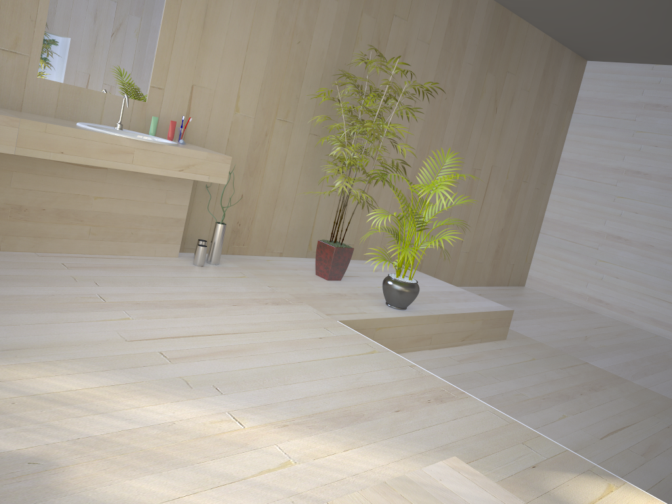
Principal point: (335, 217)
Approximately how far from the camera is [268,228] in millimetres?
4616

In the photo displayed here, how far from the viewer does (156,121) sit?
3.70 metres

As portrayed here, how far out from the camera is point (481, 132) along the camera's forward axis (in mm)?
6243

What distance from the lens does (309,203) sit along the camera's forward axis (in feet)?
15.9

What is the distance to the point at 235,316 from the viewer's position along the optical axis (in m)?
3.05

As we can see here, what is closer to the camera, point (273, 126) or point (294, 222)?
point (273, 126)

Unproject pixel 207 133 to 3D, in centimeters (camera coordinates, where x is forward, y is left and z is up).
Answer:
(405, 90, 58)

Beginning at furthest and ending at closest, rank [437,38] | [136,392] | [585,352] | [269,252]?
[437,38], [585,352], [269,252], [136,392]

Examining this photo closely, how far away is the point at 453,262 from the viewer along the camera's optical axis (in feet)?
21.3

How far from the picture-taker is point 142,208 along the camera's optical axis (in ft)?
12.2

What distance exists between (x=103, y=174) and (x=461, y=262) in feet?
14.0

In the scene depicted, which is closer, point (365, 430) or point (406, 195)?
point (365, 430)

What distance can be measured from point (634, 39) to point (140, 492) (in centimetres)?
632

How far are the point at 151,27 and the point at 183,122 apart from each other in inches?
24.9

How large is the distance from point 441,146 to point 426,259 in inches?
47.5

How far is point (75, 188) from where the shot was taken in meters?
3.41

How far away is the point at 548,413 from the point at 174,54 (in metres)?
3.21

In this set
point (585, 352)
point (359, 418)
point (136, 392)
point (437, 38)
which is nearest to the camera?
point (136, 392)

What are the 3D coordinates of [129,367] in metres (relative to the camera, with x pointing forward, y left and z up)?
(2.20, 0.78, -0.57)

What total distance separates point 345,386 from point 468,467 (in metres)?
0.80

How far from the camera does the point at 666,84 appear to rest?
6725 millimetres

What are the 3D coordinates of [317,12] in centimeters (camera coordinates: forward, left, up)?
(443, 14, 156)

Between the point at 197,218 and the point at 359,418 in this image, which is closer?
the point at 359,418
